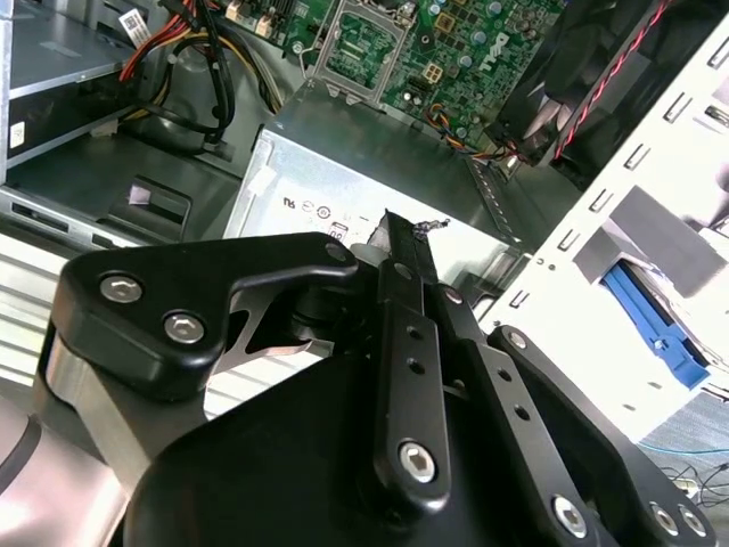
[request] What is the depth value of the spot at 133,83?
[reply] 0.306m
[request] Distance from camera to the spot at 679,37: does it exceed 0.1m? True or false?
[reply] true
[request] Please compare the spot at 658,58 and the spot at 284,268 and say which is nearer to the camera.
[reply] the spot at 284,268
